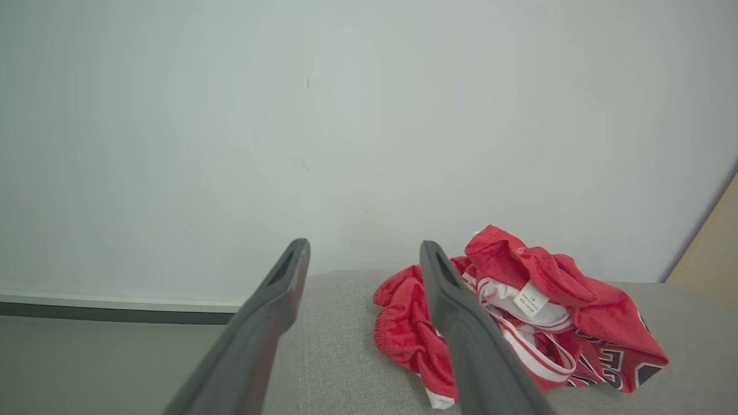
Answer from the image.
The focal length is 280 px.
(1) Pick the nearer of the light-grey seat at (346, 339) and the red clothing at (519, 311). Tell me briefly.
Solution: The red clothing is in front.
(2) Quick sanity check: pixel (99, 336) more than 0.31 meters out from the camera? Reply YES or NO.
Solution: YES.
(3) how far away is pixel (656, 240) from the camera in this shot
Tell me briefly.
Solution: Roughly 0.930 meters.
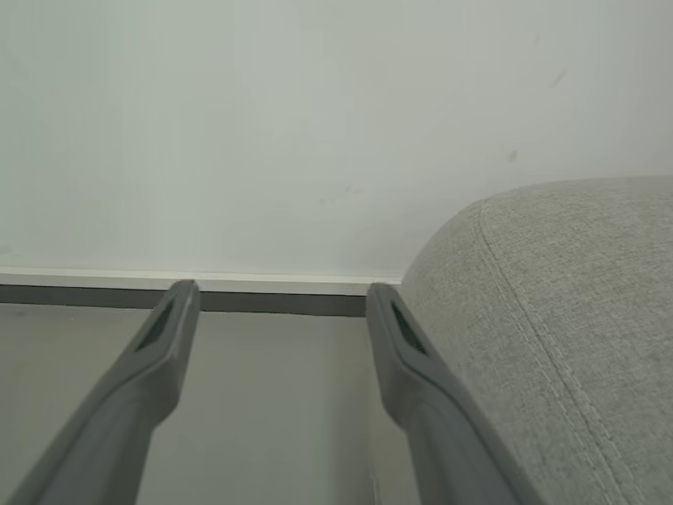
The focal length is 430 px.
(4) Pick the nearer of the seat at (649, 340) and pixel (6, 284). Tell me briefly.
Solution: The seat at (649, 340) is in front.
(5) Quick sanity check: pixel (122, 112) more than 0.2 meters out from the camera? Reply YES or NO.
Solution: YES.
(6) how far away is pixel (381, 160) from the camera in this shot
Tell me briefly.
Solution: Roughly 0.518 meters.
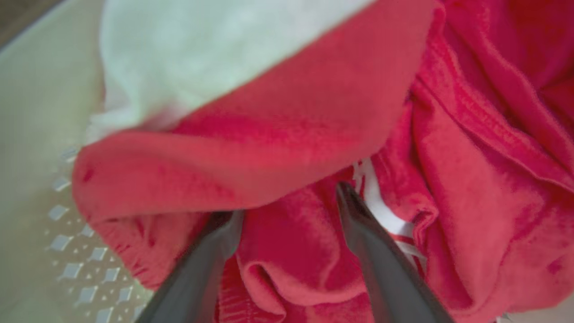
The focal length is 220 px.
(7) Pick the nearer of pixel (85, 294) and pixel (42, 123). Tell me briefly.
Solution: Pixel (42, 123) is in front.
(8) Quick sanity check: pixel (94, 262) more than 0.2 meters out from the camera? Reply YES or NO.
Solution: NO.
(9) how far away is pixel (91, 297) from the camera in this shot
Tell me briefly.
Solution: Roughly 0.105 meters.
